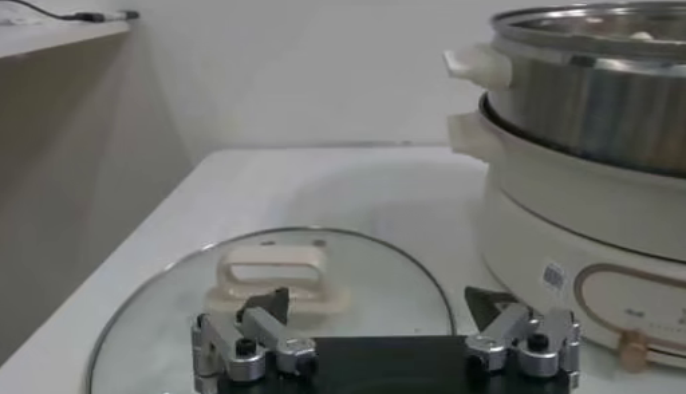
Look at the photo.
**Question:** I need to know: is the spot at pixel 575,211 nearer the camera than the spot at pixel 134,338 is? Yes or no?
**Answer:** yes

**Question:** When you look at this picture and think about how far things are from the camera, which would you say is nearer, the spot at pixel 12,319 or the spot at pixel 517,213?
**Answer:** the spot at pixel 517,213

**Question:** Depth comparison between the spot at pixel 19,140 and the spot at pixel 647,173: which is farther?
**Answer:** the spot at pixel 19,140

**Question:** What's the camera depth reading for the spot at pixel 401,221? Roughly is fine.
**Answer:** 513 mm

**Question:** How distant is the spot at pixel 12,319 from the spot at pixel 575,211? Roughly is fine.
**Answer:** 1219 mm

